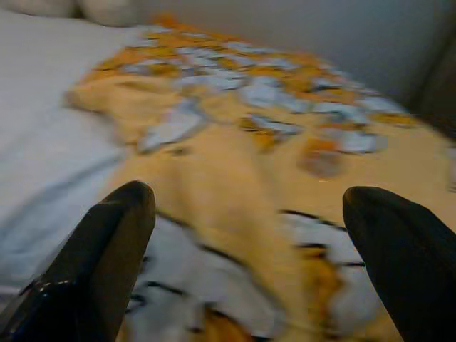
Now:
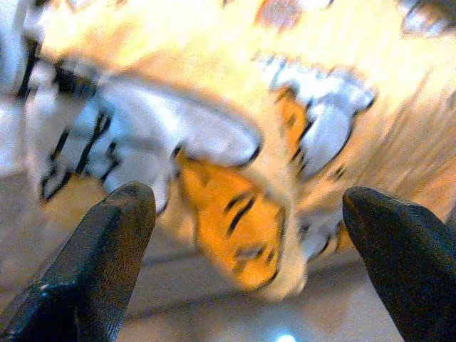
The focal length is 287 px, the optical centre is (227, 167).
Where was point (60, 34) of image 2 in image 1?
hidden
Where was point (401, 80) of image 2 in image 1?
hidden
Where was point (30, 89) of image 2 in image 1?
hidden
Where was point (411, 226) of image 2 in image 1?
on the gripper
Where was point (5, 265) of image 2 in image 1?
out of view
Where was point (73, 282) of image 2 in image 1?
on the gripper
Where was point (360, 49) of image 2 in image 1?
hidden
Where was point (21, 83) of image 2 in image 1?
hidden
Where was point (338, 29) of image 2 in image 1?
hidden
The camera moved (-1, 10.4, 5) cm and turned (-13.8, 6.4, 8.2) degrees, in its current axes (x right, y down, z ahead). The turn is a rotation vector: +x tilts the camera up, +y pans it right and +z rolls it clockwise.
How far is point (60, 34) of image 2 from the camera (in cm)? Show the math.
Same point in image 1: hidden, so can't triangulate
Depth ≈ 26.2 cm
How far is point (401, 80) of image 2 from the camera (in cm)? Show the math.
Same point in image 1: hidden, so can't triangulate
Depth ≈ 37.3 cm
